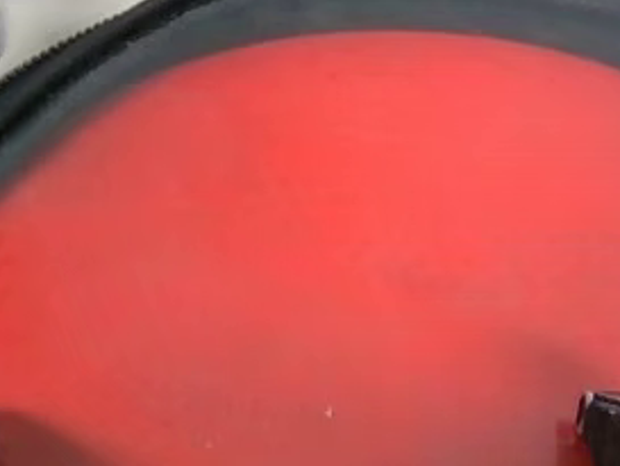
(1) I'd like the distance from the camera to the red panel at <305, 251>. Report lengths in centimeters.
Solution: ~11.1 centimeters
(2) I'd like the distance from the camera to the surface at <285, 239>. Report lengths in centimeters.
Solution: ~11.2 centimeters
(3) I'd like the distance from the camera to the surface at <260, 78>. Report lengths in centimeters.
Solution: ~12.3 centimeters
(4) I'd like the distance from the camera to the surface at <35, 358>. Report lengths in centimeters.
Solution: ~9.9 centimeters
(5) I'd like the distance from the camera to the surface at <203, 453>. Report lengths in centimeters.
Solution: ~9.7 centimeters
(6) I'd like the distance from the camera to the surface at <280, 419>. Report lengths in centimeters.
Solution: ~10.0 centimeters
